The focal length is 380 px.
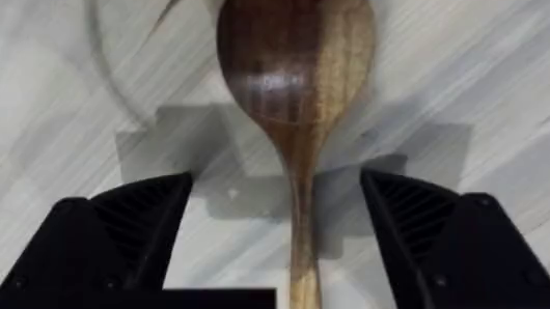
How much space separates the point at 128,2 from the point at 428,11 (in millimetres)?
139

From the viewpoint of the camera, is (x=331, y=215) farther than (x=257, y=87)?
Yes

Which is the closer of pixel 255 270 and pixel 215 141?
pixel 215 141

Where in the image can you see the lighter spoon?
(297, 104)

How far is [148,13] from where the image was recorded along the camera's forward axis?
173 mm

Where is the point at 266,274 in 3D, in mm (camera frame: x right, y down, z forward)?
(-6, 74, 237)

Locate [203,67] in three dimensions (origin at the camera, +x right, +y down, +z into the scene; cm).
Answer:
(-3.5, -4.2, 18.4)

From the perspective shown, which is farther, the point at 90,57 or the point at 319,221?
the point at 319,221

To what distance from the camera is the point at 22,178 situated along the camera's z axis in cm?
20.4

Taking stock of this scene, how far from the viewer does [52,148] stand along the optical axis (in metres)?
0.198

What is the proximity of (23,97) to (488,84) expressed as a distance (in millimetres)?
234

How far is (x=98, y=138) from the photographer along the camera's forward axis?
197 millimetres

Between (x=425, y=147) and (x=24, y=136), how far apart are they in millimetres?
212

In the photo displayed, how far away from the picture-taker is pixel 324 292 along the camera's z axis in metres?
0.245

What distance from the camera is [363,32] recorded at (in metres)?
0.178

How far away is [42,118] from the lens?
0.627 feet

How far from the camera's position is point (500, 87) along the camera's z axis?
0.194 m

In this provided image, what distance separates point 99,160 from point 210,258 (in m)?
0.086
